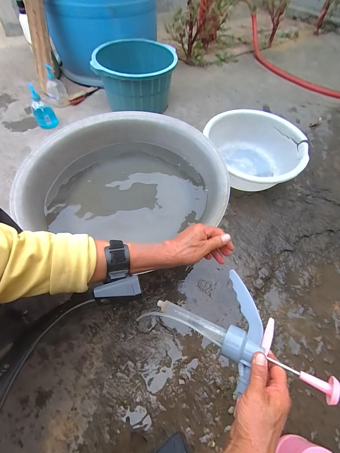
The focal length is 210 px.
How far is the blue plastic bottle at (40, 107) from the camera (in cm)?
91.4
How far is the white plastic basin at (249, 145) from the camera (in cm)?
83.6
